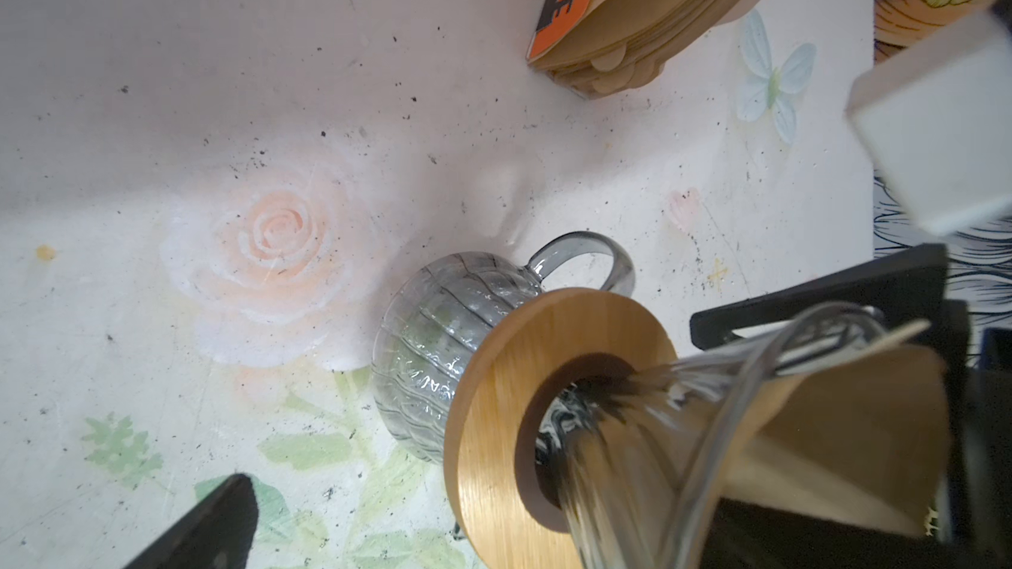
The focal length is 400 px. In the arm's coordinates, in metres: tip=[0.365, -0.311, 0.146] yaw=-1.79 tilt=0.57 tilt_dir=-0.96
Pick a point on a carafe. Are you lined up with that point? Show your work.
Carafe: at (422, 359)
Spot straight below the gripper: (351, 357)
Gap right in the image ≈ 0.023 m
Gap up in the image ≈ 0.009 m
Image right, in the arm's axes = (cos(yaw), sin(yaw)) = (cos(-1.79), sin(-1.79)) = (-0.217, -0.976)
Image up, in the arm's axes = (-sin(yaw), cos(yaw)) = (0.976, -0.217)
Move = gap right × image right + gap up × image up = 0.023 × (-0.217, -0.976) + 0.009 × (0.976, -0.217) = (0.004, -0.024) m
Goal = tip + move = (0.365, -0.311) + (0.004, -0.024) = (0.369, -0.335) m
Distance to move = √(0.004² + (-0.024)²) = 0.024 m
Lined up (within 0.02 m)? 0.024 ≥ 0.02, so no
